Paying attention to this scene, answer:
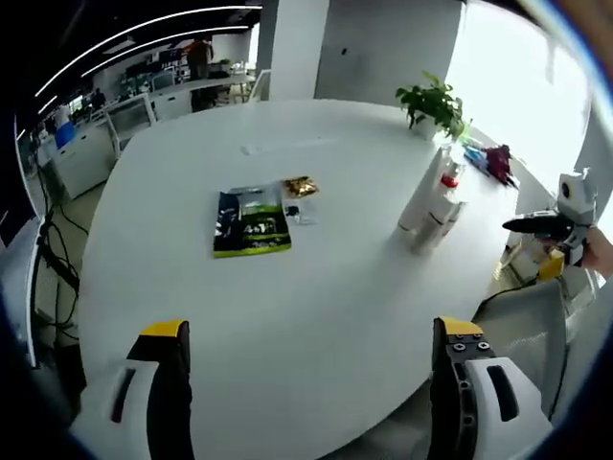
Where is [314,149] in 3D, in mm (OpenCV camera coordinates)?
(10, -221, 528)

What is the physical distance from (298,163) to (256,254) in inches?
10.57

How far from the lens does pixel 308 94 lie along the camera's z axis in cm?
258.0

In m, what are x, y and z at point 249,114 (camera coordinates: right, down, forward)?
(-0.254, -0.476, 0.716)

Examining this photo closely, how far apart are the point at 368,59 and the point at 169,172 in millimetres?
3115

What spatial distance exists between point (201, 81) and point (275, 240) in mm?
2948

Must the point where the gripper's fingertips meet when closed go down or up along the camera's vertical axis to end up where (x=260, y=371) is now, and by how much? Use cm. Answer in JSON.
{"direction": "down", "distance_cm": 10.5}

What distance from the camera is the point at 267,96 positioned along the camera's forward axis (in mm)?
2327

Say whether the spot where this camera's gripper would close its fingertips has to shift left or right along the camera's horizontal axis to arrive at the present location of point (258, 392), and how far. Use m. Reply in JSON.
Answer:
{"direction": "left", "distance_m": 0.054}

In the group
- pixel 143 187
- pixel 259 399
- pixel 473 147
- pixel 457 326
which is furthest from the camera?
pixel 473 147

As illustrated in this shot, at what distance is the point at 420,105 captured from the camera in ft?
2.417

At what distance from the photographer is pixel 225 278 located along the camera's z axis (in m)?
0.250

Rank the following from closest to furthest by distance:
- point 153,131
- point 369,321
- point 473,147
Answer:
1. point 369,321
2. point 153,131
3. point 473,147

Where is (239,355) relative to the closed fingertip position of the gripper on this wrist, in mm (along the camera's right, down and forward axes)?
(-78, 91, 63)

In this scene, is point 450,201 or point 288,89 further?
point 288,89

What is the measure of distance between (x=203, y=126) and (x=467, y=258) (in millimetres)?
892

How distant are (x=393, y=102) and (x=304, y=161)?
2.598 meters

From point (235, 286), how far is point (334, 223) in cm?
18.9

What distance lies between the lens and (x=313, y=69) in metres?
2.276

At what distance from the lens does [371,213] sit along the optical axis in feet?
1.222

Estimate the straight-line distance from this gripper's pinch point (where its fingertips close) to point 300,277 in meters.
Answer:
0.143

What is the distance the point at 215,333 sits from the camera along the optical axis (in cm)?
19.8

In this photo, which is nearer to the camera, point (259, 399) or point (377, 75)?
point (259, 399)

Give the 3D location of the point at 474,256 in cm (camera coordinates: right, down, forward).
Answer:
(35.3, 5.8, 32.9)

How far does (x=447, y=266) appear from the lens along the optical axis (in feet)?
0.999

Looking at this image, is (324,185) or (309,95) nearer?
(324,185)

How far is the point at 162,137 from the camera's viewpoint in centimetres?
54.9
